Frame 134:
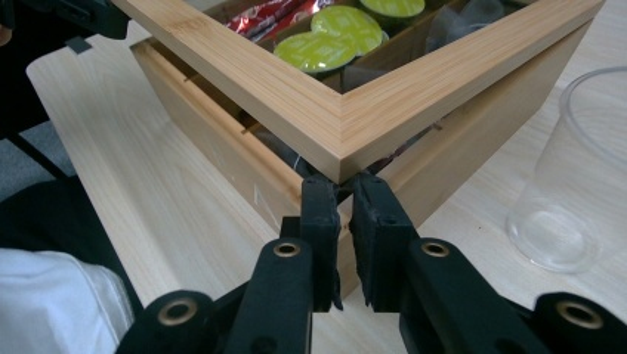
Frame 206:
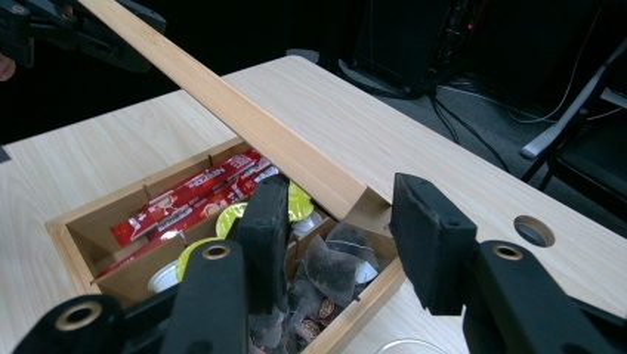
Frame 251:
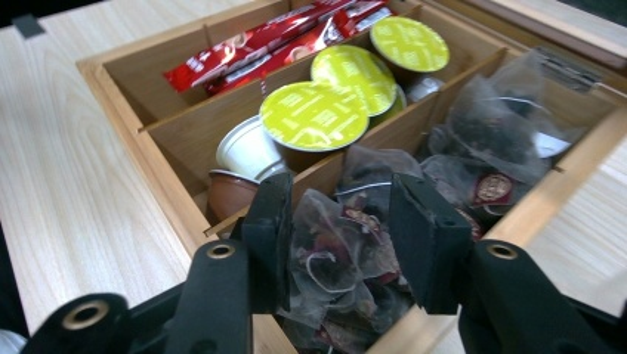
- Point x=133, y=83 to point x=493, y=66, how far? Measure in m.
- 0.227 m
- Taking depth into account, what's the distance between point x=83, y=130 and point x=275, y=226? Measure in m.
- 0.260 m
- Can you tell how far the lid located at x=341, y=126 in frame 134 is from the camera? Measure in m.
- 0.089 m
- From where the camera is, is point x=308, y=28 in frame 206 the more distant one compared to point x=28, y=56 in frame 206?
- yes
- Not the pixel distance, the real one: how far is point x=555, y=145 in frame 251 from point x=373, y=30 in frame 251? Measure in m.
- 0.125 m
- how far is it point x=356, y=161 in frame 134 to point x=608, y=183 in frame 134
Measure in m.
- 0.107 m
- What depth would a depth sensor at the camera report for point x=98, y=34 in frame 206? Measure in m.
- 0.202 m
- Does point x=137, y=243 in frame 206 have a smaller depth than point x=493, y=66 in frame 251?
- no
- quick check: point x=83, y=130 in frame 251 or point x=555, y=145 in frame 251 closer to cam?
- point x=555, y=145 in frame 251
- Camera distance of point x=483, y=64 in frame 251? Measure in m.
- 0.192 m
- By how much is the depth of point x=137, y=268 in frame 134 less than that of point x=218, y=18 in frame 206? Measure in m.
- 1.024 m
